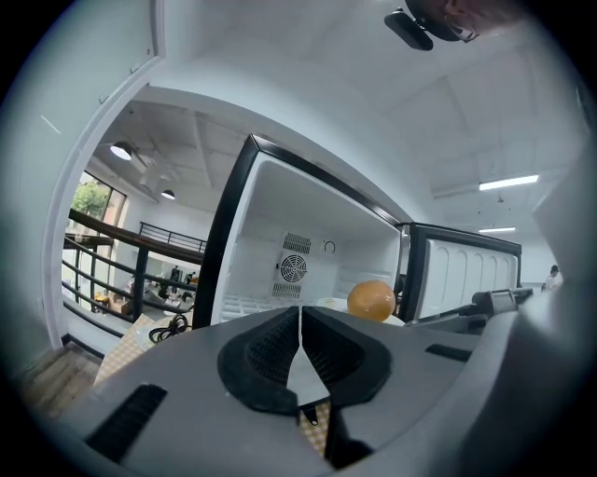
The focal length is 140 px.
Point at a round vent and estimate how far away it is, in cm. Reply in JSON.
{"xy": [293, 269], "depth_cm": 40.4}
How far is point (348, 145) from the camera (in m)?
1.374
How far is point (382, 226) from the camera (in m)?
0.307
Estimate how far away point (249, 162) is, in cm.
16.0
